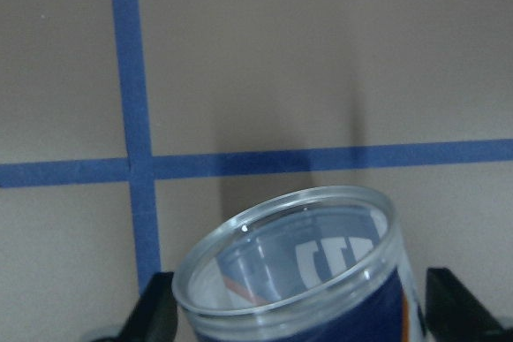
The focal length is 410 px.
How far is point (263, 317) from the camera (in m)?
0.146
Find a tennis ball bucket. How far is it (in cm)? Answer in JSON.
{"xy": [307, 266], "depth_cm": 16.0}
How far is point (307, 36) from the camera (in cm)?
16.7
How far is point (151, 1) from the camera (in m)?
0.159
